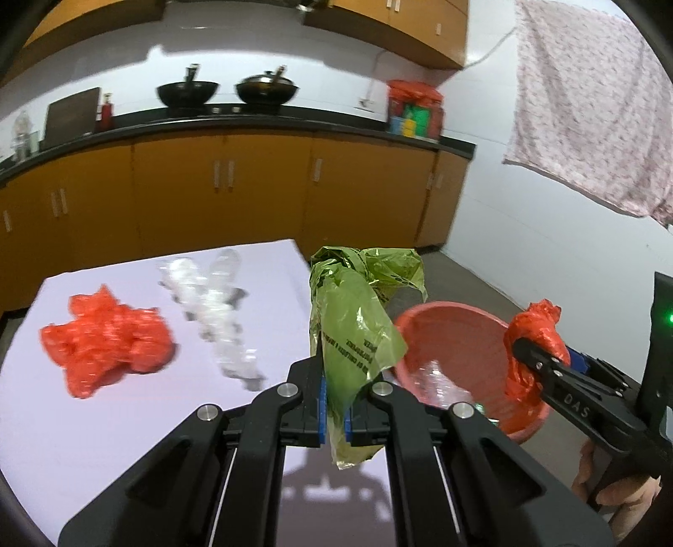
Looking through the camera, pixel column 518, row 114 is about 106.0cm away.
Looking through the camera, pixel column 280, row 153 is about 98.1cm away.
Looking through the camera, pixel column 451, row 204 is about 164.0cm away.
